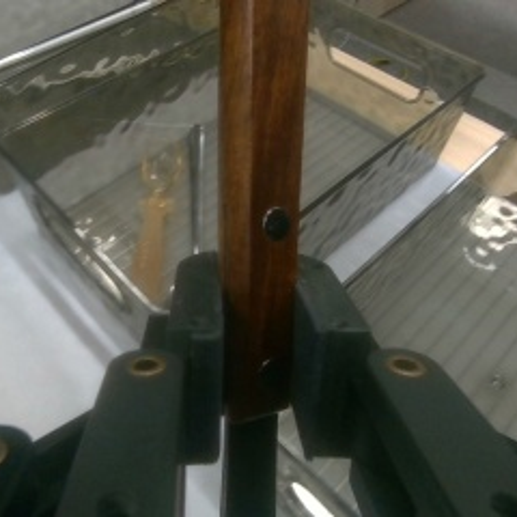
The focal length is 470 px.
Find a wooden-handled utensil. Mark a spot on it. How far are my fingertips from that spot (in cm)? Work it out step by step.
Where the fingertips would meet: at (245, 286), depth ≈ 11.2 cm
Wooden-handled utensil: at (263, 162), depth ≈ 7.7 cm
Forward = object depth - fingertip depth = 7.7 - 11.2 = -3.5 cm
Right of the fingertips ≈ 0.0 cm
Down from the fingertips ≈ -2.2 cm
Distance = sqrt(forward^2 + right^2 + down^2) = sqrt((-3.5)^2 + 0.0^2 + (-2.2)^2) = 4.1 cm
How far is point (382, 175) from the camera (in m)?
0.270
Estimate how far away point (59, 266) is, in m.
0.298
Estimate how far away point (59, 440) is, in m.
0.064
